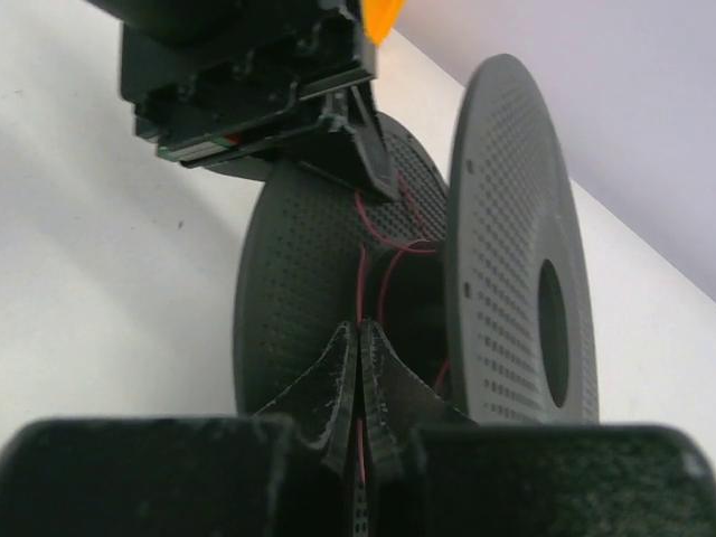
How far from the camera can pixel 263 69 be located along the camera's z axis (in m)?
0.12

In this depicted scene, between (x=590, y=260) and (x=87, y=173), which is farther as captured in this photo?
(x=590, y=260)

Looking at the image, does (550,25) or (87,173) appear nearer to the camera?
(87,173)

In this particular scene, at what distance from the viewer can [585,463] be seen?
0.101ft

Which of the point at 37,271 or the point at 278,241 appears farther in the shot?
the point at 37,271

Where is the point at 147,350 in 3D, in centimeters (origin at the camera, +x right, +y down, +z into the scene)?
(-9.9, 3.8, 22.6)

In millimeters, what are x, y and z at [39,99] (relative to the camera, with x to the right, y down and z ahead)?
(-189, -101, 288)

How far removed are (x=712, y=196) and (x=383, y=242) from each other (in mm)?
480

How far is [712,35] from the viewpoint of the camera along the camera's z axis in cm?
45.2

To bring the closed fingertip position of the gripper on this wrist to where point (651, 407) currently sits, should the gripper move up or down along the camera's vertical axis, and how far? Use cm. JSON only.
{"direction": "down", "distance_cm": 8.9}

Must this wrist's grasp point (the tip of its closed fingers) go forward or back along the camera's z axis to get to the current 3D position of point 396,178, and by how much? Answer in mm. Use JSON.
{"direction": "forward", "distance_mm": 60}

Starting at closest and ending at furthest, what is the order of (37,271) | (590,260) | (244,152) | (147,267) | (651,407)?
1. (244,152)
2. (37,271)
3. (147,267)
4. (651,407)
5. (590,260)

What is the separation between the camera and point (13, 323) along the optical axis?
0.21 metres

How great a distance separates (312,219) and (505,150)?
71 mm

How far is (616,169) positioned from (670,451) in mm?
599

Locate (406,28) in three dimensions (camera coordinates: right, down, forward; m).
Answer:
(0.062, -0.304, 0.611)

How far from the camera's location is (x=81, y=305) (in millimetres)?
225

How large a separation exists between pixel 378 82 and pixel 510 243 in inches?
15.30

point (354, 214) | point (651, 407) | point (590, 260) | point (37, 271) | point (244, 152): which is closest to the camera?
point (244, 152)

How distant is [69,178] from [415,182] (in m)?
0.19

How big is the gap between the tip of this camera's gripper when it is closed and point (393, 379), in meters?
0.06

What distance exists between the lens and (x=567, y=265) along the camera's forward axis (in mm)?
221

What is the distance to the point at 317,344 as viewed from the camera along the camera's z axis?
0.602 feet

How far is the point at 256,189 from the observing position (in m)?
0.32

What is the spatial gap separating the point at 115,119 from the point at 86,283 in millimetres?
127

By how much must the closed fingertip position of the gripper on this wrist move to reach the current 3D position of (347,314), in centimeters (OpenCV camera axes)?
(-0.5, -0.1, 3.7)

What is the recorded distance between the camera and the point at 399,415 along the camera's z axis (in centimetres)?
7.7
